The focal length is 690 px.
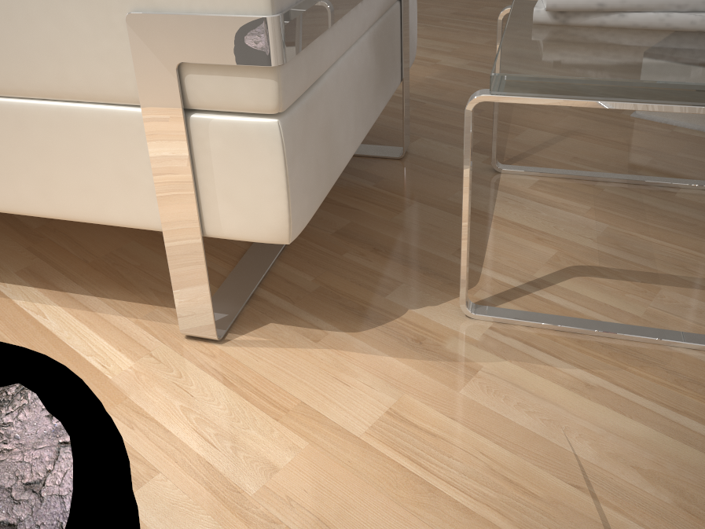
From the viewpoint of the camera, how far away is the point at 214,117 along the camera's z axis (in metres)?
0.86

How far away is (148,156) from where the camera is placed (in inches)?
36.4

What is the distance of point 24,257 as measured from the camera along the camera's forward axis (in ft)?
4.28

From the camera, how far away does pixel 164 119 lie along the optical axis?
0.88 meters

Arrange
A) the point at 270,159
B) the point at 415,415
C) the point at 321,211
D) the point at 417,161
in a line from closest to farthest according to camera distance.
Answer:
the point at 270,159
the point at 415,415
the point at 321,211
the point at 417,161

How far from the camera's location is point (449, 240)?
1.29m

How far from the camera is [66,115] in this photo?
3.03ft

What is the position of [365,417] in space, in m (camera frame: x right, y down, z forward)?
(0.02, 0.20, 0.94)

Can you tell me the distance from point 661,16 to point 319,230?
0.71m

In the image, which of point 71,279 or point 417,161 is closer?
point 71,279

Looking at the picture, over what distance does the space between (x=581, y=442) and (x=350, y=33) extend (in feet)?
2.19

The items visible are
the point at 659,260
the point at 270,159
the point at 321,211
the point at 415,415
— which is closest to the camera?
the point at 270,159

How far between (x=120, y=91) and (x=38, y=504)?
577 millimetres

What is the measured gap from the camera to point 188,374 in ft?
3.36

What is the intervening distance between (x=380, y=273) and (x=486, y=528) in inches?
19.5

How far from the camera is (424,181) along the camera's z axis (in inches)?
59.0

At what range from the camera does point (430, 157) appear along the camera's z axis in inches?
62.9

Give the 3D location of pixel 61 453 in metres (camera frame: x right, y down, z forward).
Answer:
(-0.19, 0.12, 0.48)

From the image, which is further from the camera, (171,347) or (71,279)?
(71,279)

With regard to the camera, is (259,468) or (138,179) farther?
(138,179)

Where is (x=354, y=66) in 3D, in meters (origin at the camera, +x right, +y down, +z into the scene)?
(0.00, -0.33, 1.11)

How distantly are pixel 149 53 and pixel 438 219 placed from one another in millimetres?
696

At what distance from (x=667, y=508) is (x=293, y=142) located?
604 millimetres
